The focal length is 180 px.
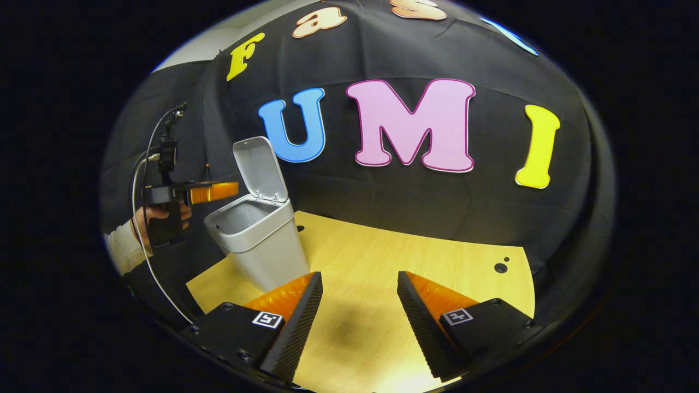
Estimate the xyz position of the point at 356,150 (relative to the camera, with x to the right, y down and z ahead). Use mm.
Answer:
(17, -182, 533)

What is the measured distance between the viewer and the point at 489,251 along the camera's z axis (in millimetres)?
506

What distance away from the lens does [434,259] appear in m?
0.53

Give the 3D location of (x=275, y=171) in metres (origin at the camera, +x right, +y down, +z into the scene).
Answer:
(-0.183, -0.081, 0.385)

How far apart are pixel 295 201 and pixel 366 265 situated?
486 millimetres

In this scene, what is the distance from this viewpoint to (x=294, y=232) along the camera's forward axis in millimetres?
444

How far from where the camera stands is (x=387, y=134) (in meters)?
0.46

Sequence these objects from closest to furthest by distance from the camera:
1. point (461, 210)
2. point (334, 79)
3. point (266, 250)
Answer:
1. point (266, 250)
2. point (334, 79)
3. point (461, 210)

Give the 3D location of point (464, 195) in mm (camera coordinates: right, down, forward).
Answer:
(353, -19, 462)

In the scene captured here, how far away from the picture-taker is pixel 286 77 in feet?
1.47

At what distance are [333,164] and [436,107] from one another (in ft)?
1.30

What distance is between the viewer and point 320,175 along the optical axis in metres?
0.66

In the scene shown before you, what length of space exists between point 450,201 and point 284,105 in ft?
2.29

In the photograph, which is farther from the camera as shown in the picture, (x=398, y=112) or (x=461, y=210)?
(x=461, y=210)

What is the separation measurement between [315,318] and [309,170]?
1.921 ft

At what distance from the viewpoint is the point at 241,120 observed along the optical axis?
24.38 inches

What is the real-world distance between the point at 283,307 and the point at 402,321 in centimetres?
41.7

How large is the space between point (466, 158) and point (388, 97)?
285mm

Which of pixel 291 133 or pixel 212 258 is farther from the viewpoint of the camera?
pixel 212 258

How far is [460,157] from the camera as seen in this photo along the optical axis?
402mm

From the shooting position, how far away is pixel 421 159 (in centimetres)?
46.1

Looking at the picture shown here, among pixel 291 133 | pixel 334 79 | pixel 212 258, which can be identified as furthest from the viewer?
pixel 212 258
